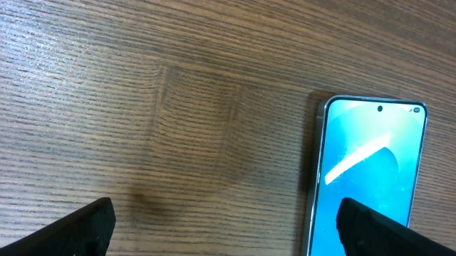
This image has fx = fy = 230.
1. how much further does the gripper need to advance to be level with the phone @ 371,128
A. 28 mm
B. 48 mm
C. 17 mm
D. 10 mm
B.
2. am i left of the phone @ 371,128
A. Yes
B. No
A.
